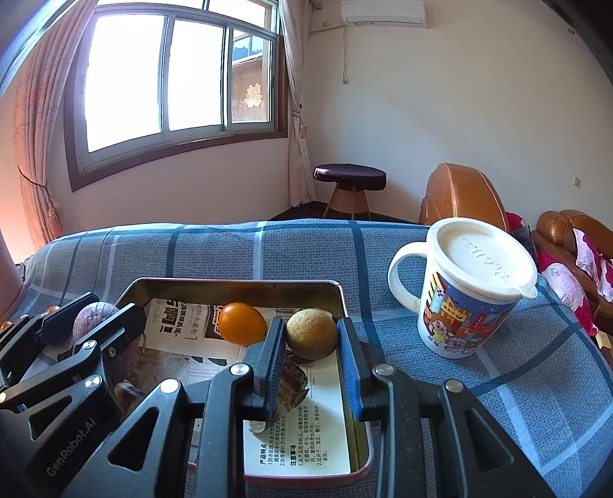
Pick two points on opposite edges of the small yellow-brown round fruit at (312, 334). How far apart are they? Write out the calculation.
Real span ≈ 2.5 cm
Edges: (312, 308), (312, 359)
Span in the image = 359 - 308 = 51 px
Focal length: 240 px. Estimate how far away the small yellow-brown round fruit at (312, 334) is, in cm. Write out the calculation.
Distance = focal length × real span / span in the image = 240 × 2.5 / 51 = 11.8 cm
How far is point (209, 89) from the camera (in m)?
1.207
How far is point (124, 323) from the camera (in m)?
0.095
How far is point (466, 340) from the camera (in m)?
0.150
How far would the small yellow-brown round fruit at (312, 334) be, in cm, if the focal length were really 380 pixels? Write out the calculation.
Distance = focal length × real span / span in the image = 380 × 2.5 / 51 = 18.6 cm
